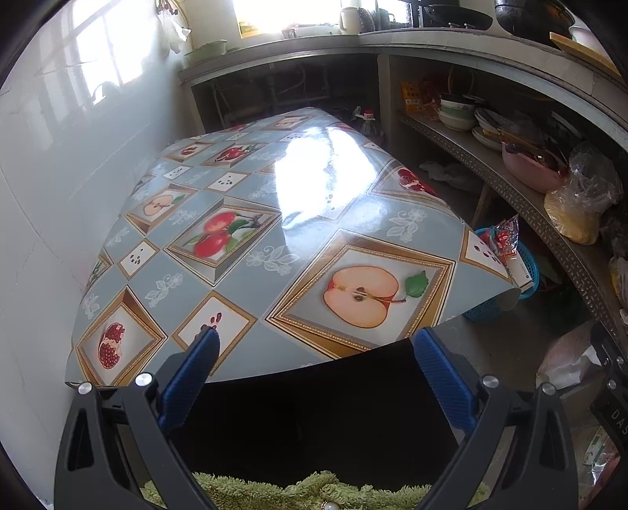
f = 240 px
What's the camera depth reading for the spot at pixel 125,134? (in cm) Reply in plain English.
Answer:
Along the camera's viewing axis, the spot at pixel 125,134 is 45.5cm out.
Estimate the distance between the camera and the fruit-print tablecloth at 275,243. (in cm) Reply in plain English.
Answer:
Looking through the camera, the fruit-print tablecloth at 275,243 is about 27.5cm away.
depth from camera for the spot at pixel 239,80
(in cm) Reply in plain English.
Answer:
In camera coordinates, the spot at pixel 239,80 has a depth of 121.3cm.
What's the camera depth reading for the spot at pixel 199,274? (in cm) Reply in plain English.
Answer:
The camera is separated from the spot at pixel 199,274 by 26.0cm.
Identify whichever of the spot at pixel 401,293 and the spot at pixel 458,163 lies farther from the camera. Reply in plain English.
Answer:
Between the spot at pixel 401,293 and the spot at pixel 458,163, the greater distance from the camera belongs to the spot at pixel 458,163.
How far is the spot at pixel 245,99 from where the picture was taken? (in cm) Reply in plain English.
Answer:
The spot at pixel 245,99 sits 134.7cm from the camera.
